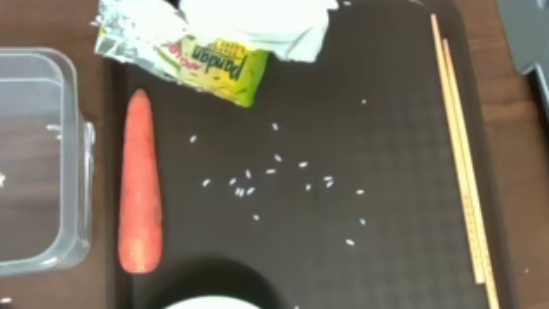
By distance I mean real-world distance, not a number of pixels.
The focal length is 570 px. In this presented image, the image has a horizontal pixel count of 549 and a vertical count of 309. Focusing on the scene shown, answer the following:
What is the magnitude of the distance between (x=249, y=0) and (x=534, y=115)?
27.0 cm

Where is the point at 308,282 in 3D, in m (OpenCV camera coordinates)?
(0.027, 0.096, 0.427)

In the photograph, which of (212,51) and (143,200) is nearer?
(143,200)

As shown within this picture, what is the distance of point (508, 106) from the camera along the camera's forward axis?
1.586ft

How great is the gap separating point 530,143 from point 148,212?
324mm

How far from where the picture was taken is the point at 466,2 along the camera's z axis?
51.0cm

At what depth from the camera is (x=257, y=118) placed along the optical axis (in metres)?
0.46

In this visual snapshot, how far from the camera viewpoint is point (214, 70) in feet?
1.51

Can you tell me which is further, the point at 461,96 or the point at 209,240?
the point at 461,96

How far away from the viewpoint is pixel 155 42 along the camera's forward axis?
44.8 cm

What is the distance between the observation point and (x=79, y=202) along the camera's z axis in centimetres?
38.6

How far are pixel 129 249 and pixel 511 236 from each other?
299 millimetres

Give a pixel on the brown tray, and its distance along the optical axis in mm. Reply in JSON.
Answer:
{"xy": [395, 301], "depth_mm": 427}

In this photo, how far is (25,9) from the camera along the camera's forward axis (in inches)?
18.67

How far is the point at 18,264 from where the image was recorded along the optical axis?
0.33m

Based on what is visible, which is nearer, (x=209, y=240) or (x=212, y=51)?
(x=209, y=240)

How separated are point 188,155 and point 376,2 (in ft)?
0.70

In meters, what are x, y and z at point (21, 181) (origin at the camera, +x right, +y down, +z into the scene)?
(-0.178, 0.019, 0.434)
